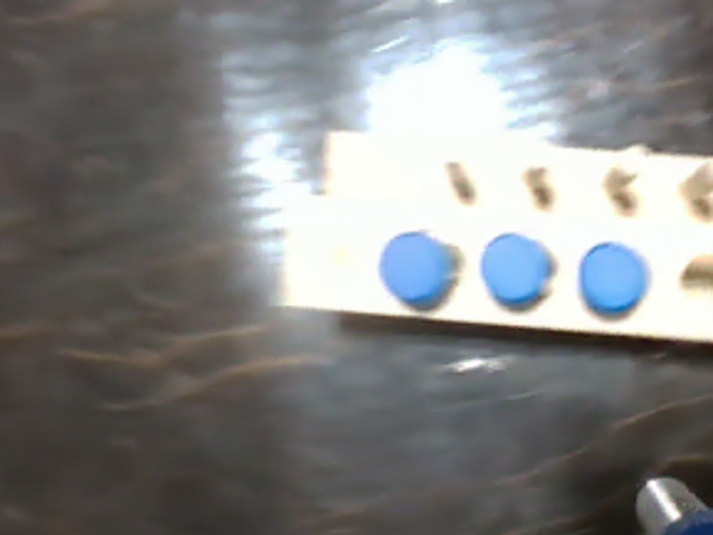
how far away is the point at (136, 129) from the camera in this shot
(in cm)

43.9 centimeters.

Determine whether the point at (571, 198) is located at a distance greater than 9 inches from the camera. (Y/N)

Y.

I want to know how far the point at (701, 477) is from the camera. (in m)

0.410 meters.

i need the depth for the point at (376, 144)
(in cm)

42.3 centimeters.

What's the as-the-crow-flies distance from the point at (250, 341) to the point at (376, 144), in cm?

8.9 centimeters.

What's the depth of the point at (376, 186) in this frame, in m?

0.422 meters.

